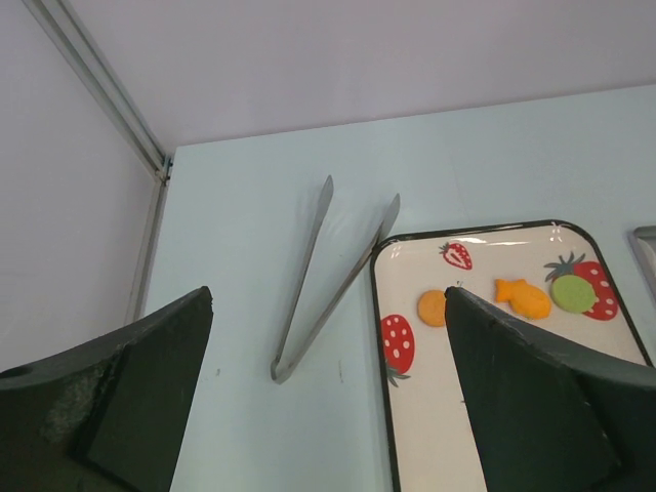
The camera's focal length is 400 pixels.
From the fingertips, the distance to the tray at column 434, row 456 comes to 0.31 meters.
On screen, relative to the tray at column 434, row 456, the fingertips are higher.
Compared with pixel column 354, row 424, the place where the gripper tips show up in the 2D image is higher.
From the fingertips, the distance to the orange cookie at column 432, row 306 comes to 0.33 meters.
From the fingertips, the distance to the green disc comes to 0.40 meters.
